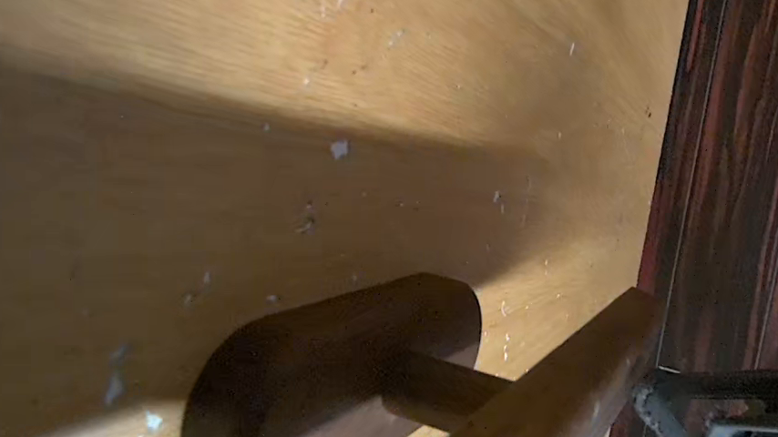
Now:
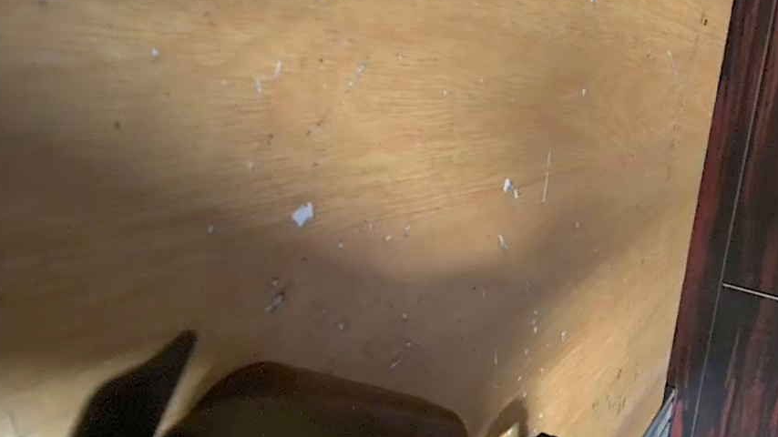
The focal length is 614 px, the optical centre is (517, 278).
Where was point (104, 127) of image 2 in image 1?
out of view
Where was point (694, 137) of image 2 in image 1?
[637, 218]
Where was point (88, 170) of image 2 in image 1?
[182, 25]
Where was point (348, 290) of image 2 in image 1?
[363, 243]
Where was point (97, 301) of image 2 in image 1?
[165, 156]
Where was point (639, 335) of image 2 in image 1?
hidden
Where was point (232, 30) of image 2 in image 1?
out of view
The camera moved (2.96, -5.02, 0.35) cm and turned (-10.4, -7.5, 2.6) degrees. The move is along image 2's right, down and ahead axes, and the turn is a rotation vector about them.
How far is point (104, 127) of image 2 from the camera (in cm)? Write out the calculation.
Same point in image 1: out of view, so can't triangulate
Estimated depth ≈ 12.4 cm
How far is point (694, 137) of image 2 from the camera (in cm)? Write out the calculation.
Same point in image 1: (637, 218)
Lens distortion: small, but non-square pixels can throw off triangulation
Estimated depth ≈ 58.5 cm
